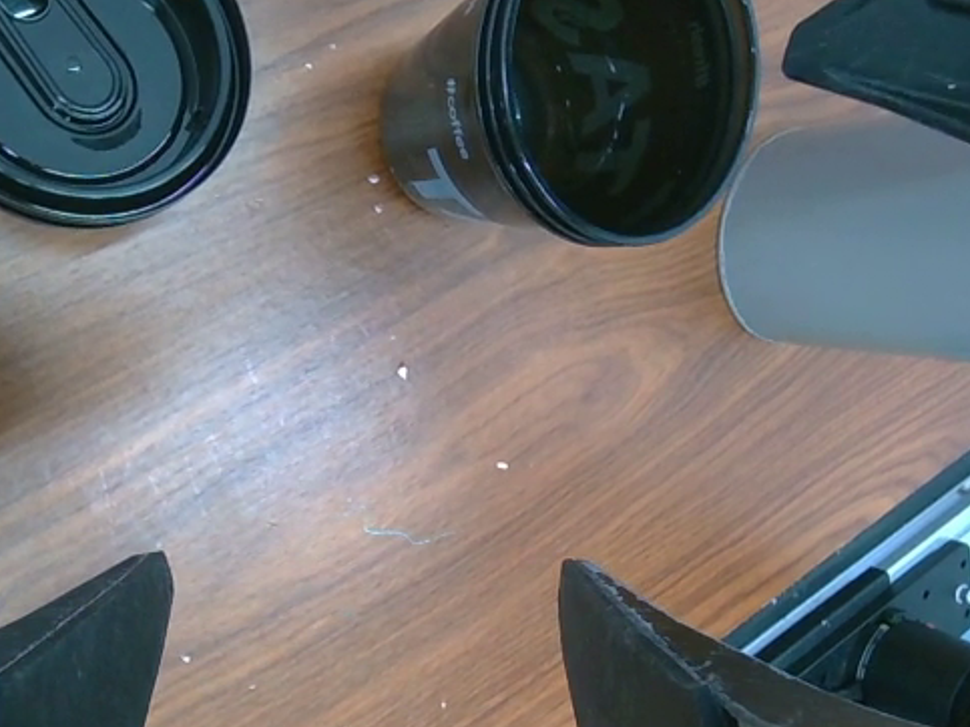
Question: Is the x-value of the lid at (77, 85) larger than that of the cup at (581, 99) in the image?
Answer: no

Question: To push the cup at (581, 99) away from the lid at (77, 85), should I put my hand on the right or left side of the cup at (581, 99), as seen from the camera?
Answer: left

